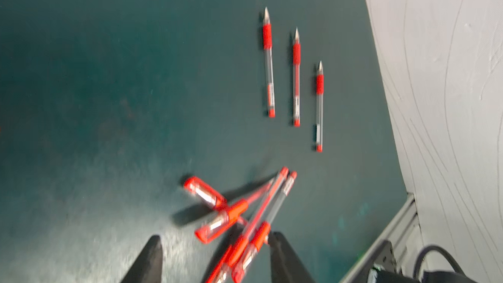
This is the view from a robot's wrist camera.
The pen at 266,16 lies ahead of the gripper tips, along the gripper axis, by 29 centimetres.
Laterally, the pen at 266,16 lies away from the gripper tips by 7 centimetres right.
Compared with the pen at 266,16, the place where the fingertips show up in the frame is lower.
